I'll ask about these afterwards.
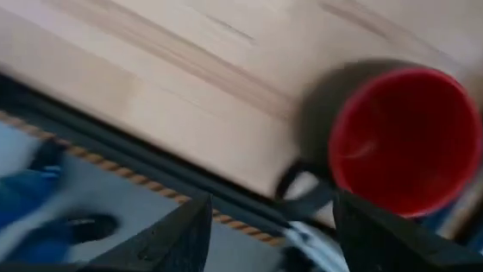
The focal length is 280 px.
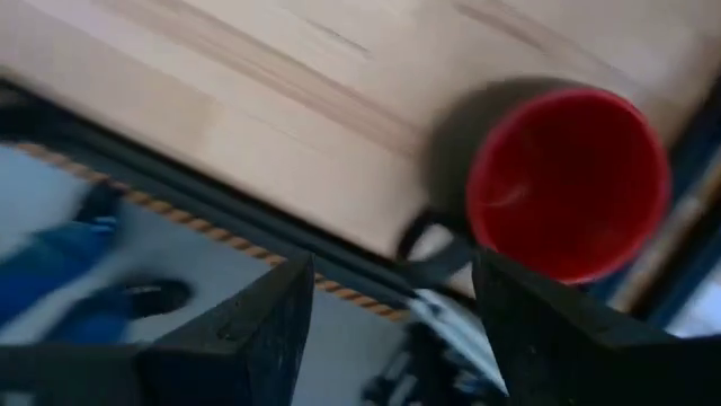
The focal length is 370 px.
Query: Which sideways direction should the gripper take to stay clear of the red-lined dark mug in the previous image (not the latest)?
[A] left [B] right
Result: A
